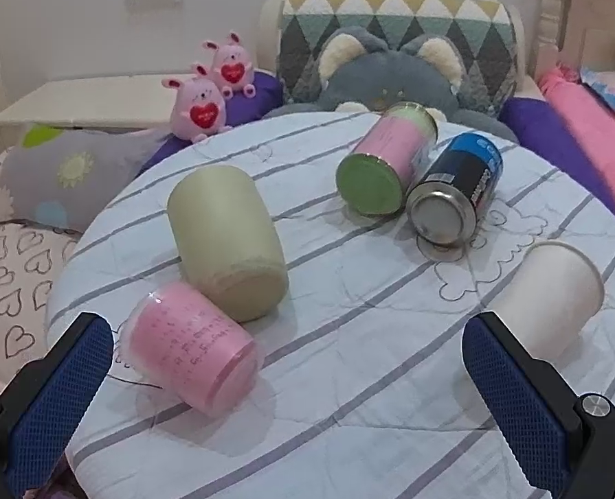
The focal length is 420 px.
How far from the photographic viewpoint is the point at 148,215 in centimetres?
39.4

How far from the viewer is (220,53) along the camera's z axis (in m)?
0.917

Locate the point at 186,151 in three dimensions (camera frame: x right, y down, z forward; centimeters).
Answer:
(-14.7, -11.8, 49.1)

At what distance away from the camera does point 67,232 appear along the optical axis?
101.8cm

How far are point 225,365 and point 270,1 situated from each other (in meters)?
1.132

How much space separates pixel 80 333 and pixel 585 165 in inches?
35.68

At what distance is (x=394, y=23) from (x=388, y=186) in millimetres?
840

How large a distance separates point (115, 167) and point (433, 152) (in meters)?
0.838

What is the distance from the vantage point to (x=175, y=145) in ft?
2.596

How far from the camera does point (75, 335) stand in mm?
93

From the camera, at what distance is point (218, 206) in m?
0.298

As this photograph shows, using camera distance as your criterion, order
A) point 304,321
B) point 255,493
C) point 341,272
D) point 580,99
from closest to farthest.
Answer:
point 255,493 < point 304,321 < point 341,272 < point 580,99

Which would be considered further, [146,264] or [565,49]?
[565,49]

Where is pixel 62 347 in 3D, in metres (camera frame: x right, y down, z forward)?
(-0.058, 0.025, 0.088)

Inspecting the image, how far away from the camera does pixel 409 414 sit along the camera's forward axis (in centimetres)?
24.6

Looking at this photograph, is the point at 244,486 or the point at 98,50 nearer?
the point at 244,486

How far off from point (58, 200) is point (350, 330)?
100.8 centimetres

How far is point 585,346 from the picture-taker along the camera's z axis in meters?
0.266

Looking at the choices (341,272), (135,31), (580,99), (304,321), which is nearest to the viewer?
(304,321)

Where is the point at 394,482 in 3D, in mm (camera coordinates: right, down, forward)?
(50, 134, 212)

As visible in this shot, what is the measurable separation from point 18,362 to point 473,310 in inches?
33.87

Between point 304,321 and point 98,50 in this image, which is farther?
point 98,50

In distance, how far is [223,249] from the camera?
278mm
